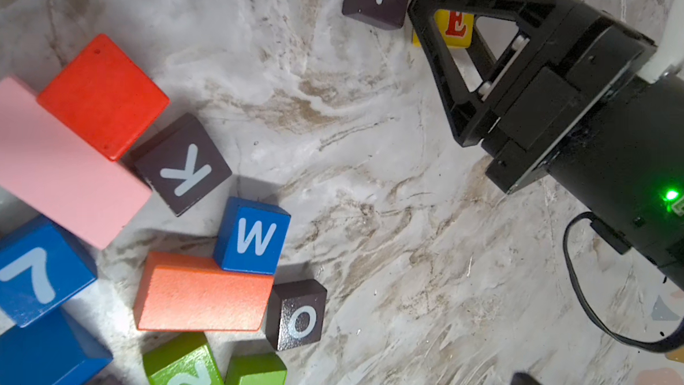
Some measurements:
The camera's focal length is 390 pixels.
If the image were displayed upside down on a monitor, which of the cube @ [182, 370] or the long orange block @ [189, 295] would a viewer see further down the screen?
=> the long orange block
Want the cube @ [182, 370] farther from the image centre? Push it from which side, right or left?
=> right
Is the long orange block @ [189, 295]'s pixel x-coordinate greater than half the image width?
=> no
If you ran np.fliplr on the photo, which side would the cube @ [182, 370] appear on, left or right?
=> right
